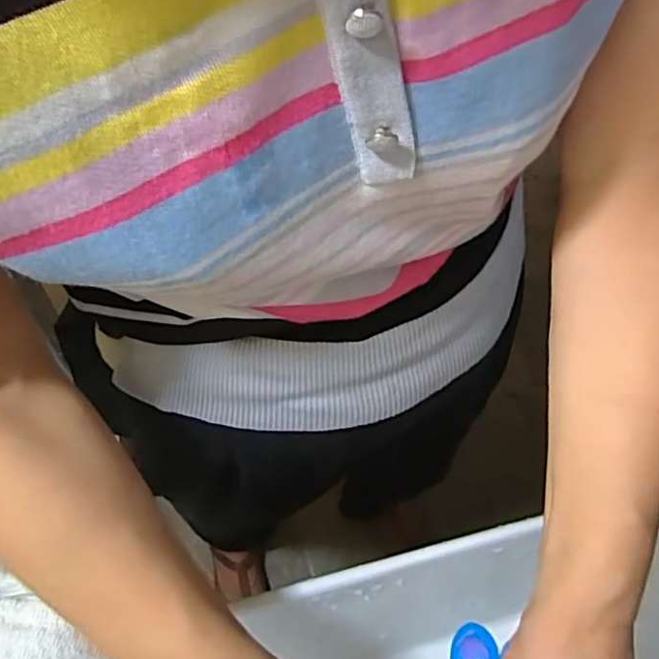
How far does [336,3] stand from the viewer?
0.179 meters

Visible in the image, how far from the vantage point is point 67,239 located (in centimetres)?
19.8

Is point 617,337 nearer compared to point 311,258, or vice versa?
point 311,258

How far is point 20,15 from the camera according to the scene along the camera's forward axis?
15.5 centimetres

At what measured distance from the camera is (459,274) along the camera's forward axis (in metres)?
0.351

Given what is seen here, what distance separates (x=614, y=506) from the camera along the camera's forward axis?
0.274 meters

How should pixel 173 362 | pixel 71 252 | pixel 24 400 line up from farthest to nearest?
pixel 173 362 → pixel 24 400 → pixel 71 252

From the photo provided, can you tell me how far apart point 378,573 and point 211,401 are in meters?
0.158

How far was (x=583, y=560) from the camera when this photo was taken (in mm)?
277

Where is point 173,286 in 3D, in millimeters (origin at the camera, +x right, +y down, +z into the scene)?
(-59, -16, 224)

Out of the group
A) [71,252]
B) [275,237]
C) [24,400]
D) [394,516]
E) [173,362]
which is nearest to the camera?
[71,252]

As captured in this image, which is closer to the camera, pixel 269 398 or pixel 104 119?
pixel 104 119

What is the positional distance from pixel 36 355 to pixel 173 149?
14.3cm

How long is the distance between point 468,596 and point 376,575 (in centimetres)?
8.9

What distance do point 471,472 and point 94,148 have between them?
1.049m

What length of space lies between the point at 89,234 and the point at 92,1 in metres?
0.071

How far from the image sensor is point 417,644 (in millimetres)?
446

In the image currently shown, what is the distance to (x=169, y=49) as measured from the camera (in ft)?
0.574

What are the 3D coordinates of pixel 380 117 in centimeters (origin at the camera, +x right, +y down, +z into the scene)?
(1.7, -7.3, 21.2)

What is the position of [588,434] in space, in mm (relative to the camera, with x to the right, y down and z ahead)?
(116, 47, 287)

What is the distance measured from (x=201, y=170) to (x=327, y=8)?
0.207ft

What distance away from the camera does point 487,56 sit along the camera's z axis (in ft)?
0.667

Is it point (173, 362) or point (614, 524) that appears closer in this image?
point (614, 524)
